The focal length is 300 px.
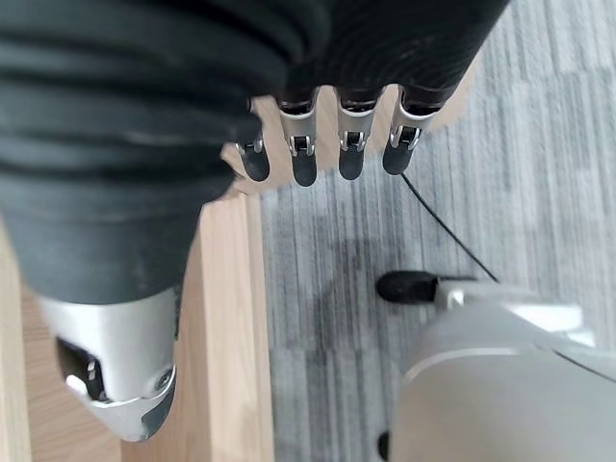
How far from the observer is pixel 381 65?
0.072 m

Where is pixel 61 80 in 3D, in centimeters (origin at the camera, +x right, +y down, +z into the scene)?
(-2.9, -2.1, 3.8)

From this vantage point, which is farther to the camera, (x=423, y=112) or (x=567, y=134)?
(x=567, y=134)

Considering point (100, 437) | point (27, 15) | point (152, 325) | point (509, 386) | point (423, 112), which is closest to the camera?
point (27, 15)

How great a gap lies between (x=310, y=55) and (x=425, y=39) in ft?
0.084

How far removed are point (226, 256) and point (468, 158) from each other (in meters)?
0.505

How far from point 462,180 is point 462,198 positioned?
35mm

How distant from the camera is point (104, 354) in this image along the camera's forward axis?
6.4cm

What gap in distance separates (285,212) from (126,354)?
2.014 ft

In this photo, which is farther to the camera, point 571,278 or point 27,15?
point 571,278

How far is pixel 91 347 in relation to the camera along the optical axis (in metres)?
0.063

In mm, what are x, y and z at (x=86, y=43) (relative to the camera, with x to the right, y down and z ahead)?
(-25, -24, 37)

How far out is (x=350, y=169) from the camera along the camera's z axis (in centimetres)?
19.1

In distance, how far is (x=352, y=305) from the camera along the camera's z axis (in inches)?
24.52

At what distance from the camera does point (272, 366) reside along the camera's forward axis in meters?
0.664

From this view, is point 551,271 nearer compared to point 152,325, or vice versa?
point 152,325

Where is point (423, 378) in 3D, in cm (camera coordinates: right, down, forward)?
(9.4, 9.4, 21.6)

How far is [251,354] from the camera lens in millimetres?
610

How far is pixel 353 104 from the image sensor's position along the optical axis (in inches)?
4.70

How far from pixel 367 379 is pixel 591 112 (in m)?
0.631

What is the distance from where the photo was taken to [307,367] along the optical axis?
0.644m

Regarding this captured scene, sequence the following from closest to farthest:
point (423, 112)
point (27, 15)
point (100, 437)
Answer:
point (27, 15) < point (423, 112) < point (100, 437)

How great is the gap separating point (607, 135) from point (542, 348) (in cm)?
55.1
